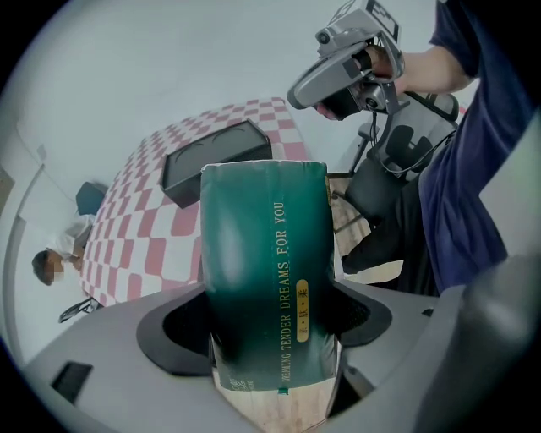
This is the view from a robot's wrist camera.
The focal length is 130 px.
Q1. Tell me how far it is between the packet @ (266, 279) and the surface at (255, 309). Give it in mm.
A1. 26 mm.

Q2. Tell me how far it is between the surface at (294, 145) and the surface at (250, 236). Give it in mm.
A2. 344 mm.

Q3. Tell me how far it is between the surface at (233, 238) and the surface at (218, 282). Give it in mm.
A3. 36 mm.

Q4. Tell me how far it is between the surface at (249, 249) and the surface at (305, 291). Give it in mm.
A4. 52 mm.

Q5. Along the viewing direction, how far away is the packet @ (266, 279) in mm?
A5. 85 mm.

